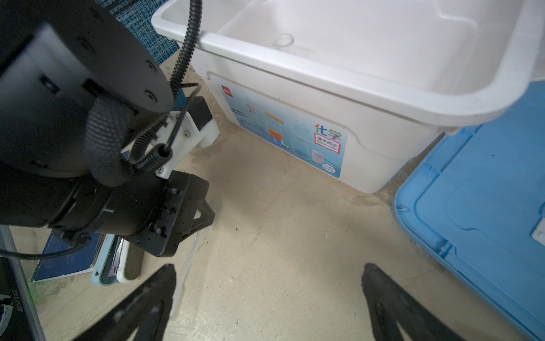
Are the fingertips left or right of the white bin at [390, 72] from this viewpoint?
left
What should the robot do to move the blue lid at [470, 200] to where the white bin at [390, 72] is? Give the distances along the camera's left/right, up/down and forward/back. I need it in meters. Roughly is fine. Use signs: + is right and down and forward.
(-0.04, -0.17, +0.08)
